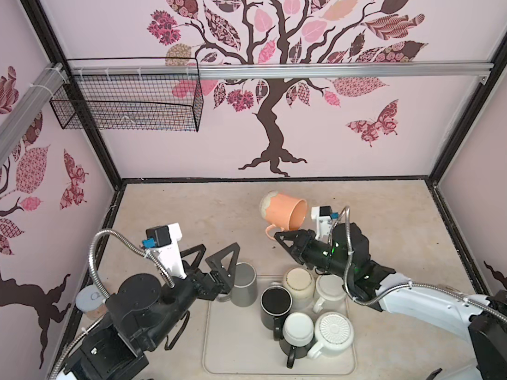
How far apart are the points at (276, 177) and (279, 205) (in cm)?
47.6
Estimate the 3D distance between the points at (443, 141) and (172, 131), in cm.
93.0
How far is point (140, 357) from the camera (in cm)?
46.8
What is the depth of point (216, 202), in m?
1.172
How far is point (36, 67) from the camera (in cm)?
85.9
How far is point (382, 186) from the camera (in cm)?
121.5
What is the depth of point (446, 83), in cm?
102.3
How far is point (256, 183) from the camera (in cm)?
123.5
